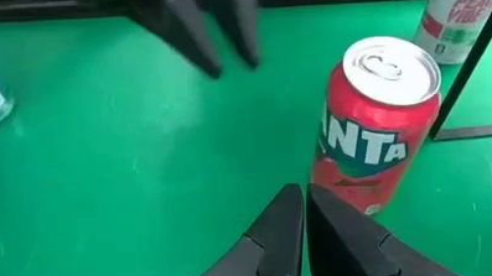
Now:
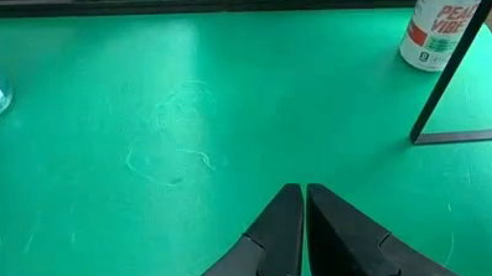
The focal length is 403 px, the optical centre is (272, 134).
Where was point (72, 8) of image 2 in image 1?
[74, 10]
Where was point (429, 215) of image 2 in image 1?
[452, 216]
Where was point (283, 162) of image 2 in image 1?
[296, 163]
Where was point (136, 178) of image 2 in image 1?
[143, 184]
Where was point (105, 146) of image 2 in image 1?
[111, 151]
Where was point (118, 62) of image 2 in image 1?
[122, 64]
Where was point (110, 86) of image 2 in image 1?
[115, 88]
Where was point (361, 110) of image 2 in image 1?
hidden
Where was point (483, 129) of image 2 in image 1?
out of view
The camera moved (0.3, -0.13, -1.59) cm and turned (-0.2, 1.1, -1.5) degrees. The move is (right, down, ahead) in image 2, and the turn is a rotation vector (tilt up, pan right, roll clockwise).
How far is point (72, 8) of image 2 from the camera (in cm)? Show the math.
In image 1: (74, 10)
Lens distortion: small
With the camera's turn undone = (74, 10) rotated by (0.2, -1.1, 1.5) degrees = (67, 2)
Parallax in y = 2 - 8 = -6 px, too small to triangulate
Estimated depth ~ 44.4 cm
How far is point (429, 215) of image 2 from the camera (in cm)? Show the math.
In image 1: (452, 216)
Lens distortion: small
With the camera's turn undone = (452, 216) rotated by (0.2, -1.1, 1.5) degrees = (441, 218)
Parallax in x = 441 - 429 = 12 px
Pixels from centre = 441 - 272 = 169 px
Depth = (focal length * move right - pixels from centre * move ahead) / parallax = (403 * 0.3 - 169 * (-1.59)) / 12 = (120.9 - (-268.71)) / 12 = 389.61 / 12 = 32.5 cm
